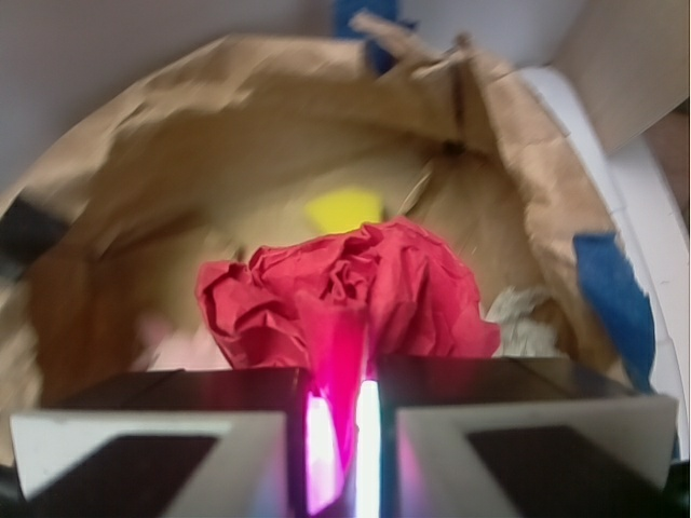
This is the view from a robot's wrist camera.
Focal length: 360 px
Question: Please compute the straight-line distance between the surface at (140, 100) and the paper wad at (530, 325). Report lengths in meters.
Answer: Approx. 0.197 m

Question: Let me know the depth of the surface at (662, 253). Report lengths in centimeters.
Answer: Approx. 19.7 cm

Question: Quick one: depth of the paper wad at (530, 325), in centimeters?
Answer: Approx. 16.6 cm

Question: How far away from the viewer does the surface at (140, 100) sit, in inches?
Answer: Approx. 5.4 in

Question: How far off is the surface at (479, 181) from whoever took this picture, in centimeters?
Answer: Approx. 19.7 cm

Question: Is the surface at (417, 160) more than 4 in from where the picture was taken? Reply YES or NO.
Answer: YES

